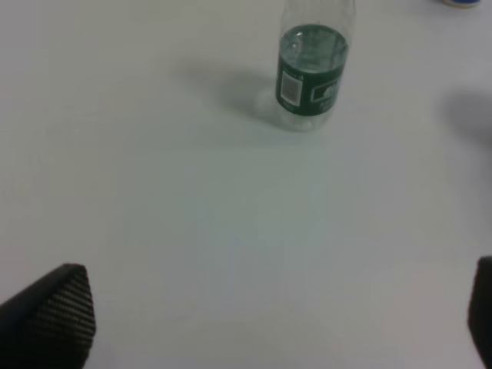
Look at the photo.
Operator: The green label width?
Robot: Around 4.7 centimeters
